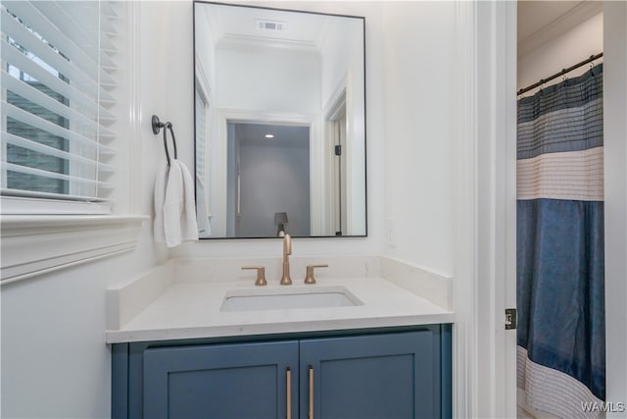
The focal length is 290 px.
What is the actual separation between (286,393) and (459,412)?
0.54 meters

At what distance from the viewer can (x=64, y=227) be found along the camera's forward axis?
1.95 feet

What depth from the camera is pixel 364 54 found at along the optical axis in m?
1.52

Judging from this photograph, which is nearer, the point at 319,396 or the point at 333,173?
the point at 319,396

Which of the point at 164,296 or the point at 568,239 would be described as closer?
the point at 164,296

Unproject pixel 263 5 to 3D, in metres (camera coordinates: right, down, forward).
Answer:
(-0.25, -1.00, 1.45)

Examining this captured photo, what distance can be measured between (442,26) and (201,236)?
128 cm

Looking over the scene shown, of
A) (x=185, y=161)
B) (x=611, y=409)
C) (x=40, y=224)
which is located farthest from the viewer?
(x=185, y=161)

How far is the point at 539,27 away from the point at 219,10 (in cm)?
196

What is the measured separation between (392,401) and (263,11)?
1.72 meters

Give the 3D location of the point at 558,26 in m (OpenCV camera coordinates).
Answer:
(1.50, -1.12, 1.80)

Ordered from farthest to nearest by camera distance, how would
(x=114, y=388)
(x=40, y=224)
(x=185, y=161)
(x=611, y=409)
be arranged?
(x=185, y=161), (x=611, y=409), (x=114, y=388), (x=40, y=224)

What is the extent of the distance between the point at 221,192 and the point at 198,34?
75cm

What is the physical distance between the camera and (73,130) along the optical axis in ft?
2.59

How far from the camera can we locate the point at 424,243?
1130mm

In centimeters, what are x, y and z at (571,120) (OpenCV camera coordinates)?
(137, -47, 156)

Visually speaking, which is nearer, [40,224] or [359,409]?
[40,224]

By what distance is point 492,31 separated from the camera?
867 millimetres

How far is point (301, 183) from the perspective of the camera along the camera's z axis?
4.81ft

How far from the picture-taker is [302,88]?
1482mm

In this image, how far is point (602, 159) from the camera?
1.43 meters

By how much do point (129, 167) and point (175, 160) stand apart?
0.81 ft

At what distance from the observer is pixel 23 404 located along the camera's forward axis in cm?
51
